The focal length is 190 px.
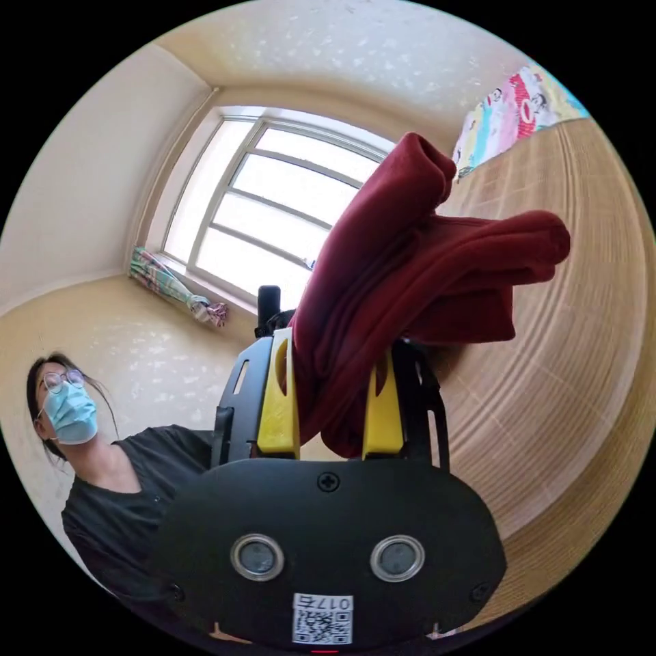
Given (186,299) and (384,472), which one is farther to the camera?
(186,299)

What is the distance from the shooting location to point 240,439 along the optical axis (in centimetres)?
6.1

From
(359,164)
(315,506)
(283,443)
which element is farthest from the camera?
(359,164)

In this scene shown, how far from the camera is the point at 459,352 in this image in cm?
32.4

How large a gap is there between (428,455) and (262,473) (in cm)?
5.7

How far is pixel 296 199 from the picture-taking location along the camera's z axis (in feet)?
4.427

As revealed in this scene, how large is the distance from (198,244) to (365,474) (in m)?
2.171

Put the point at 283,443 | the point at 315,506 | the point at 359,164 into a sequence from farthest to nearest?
the point at 359,164, the point at 283,443, the point at 315,506

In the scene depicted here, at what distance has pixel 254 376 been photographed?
84 millimetres

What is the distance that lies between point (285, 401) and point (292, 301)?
1625mm

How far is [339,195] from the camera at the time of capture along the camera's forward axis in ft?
4.284

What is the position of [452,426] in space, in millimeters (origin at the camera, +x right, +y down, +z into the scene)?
(205, 151, 256)

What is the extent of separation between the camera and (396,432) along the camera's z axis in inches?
2.48

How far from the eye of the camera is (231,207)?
141.8 centimetres

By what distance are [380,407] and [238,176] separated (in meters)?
2.105

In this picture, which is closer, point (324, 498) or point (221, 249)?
point (324, 498)

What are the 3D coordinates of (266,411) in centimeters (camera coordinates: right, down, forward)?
(-2.4, 3.0, 7.1)

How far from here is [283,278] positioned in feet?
5.230

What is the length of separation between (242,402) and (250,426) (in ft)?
0.041

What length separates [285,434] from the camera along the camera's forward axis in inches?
2.49

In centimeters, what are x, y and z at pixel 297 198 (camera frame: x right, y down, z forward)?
(-24.8, -111.6, 134.7)

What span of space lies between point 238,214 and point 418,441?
1964 millimetres

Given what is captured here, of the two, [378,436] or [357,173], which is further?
[357,173]
